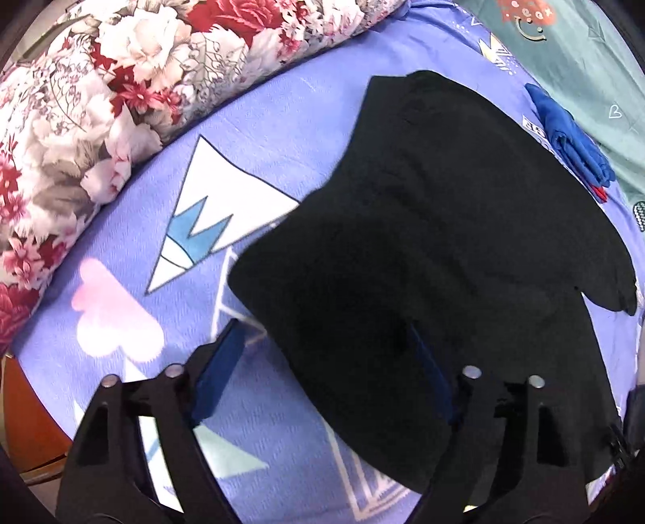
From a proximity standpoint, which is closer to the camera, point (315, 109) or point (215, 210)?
point (215, 210)

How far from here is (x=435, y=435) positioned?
0.327 ft

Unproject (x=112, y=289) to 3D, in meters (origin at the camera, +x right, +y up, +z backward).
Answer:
(-0.126, -0.020, -0.109)

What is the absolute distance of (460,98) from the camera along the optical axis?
19.2cm

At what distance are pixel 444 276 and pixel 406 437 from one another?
0.098m

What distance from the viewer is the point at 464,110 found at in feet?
0.606

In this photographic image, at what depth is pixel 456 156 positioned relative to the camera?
0.169 meters

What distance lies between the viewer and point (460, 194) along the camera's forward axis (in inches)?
6.33

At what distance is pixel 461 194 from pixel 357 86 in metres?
0.153

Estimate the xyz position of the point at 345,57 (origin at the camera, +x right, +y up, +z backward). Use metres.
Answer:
(0.029, 0.245, -0.231)

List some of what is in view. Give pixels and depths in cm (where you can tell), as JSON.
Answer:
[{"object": "lavender patterned bedsheet", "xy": [258, 133], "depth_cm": 16.5}, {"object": "folded blue garment", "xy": [572, 136]}, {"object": "teal sheet", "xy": [584, 53]}, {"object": "floral quilt", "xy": [100, 93]}]

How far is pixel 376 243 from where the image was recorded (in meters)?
0.142

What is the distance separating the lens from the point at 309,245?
13.5cm

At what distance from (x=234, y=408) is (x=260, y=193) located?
0.128m

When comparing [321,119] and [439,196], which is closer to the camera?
[439,196]

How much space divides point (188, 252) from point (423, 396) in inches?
6.15

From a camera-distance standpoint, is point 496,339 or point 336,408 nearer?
point 336,408

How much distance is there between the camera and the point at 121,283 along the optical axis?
0.113 metres
